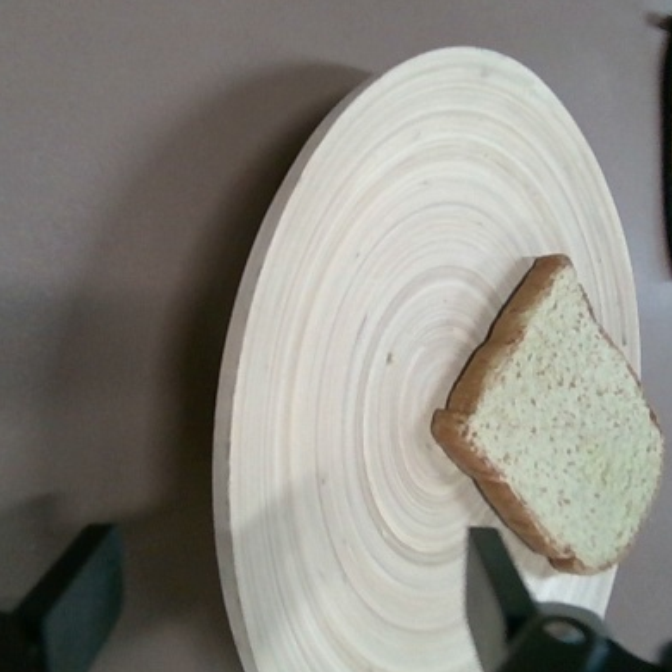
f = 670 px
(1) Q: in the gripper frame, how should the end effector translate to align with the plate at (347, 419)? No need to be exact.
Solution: 1 cm to the right and 2 cm up.
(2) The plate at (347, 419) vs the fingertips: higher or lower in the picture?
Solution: The plate at (347, 419) is higher in the picture.
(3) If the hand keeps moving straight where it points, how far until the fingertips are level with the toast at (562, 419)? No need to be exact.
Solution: That'd be 17 cm.
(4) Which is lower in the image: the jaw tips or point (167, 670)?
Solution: In the image, point (167, 670) appears lower than the jaw tips.
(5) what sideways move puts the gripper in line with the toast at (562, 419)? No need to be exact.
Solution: It comes to 12 cm to the right.
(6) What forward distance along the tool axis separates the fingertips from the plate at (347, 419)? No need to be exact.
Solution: About 9 cm along the axis.
